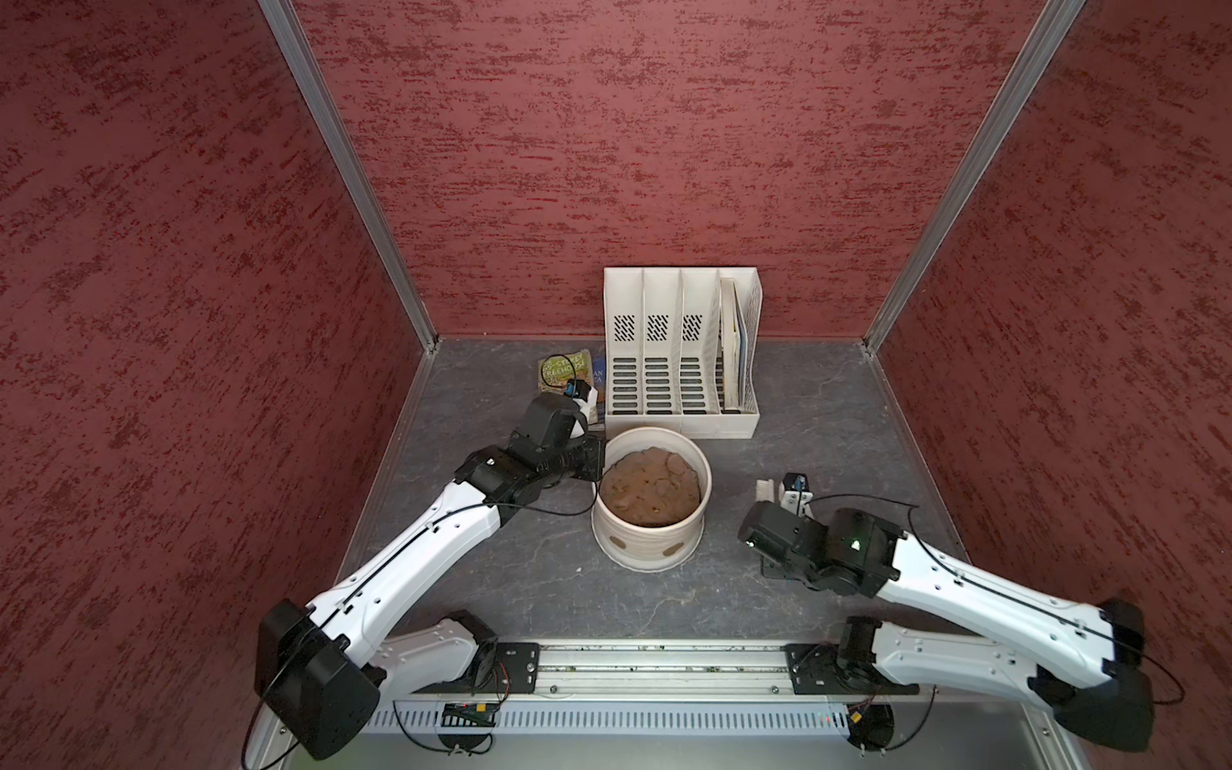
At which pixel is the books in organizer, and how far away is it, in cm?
(734, 338), 91.8 cm
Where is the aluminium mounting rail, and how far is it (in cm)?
(575, 677), 75.3 cm
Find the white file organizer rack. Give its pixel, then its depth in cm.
(683, 346), 116.4 cm
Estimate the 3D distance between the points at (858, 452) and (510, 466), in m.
0.81
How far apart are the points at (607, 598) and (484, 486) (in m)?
0.43
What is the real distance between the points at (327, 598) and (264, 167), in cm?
66.4
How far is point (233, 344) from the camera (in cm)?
65.4
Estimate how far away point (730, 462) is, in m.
1.01
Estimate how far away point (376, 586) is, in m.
0.43
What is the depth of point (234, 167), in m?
0.66
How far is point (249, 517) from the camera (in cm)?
68.6
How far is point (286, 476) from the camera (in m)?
0.76
